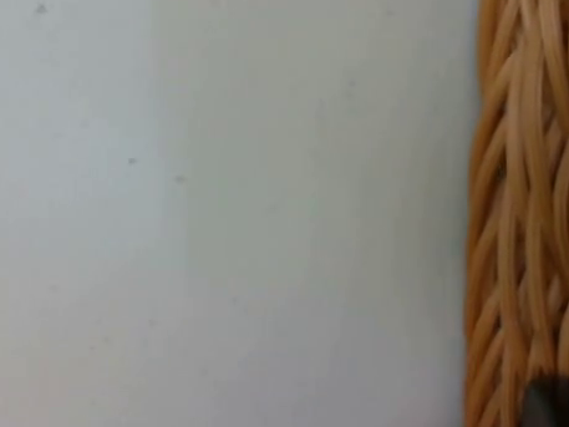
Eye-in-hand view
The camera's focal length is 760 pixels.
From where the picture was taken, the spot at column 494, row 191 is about 129 millimetres away.
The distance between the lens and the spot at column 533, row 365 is 119 millimetres.
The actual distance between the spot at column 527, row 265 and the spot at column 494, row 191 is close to 15 millimetres.
